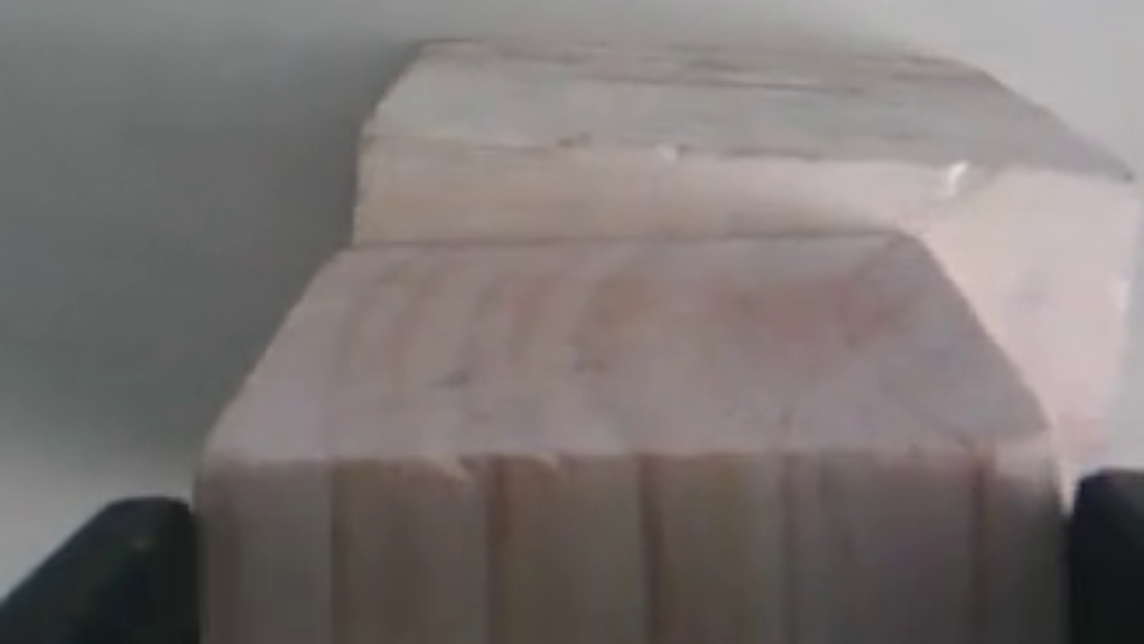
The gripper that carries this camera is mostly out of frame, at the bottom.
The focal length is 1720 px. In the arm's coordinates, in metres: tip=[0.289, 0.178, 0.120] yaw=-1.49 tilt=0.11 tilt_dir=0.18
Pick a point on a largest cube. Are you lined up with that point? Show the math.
Largest cube: pixel (732, 148)
Spot straight below the gripper: (625, 621)
Offset right in the image ~ 0.012 m
Offset up in the image ~ 0.018 m
Image right, in the arm's axes = (cos(yaw), sin(yaw)) = (cos(-1.49), sin(-1.49)) = (0.081, -0.997)
Image up, in the arm's axes = (-sin(yaw), cos(yaw)) = (0.997, 0.081)
Move = offset right * image right + offset up * image up = 0.012 * (0.081, -0.997) + 0.018 * (0.997, 0.081) = (0.019, -0.011) m
New position = tip + move = (0.289, 0.178) + (0.019, -0.011) = (0.308, 0.167) m
Distance to move = sqrt(0.019**2 + (-0.011)**2) = 0.022 m
Lined up (within 0.02 m)? 0.022 >= 0.02, so no
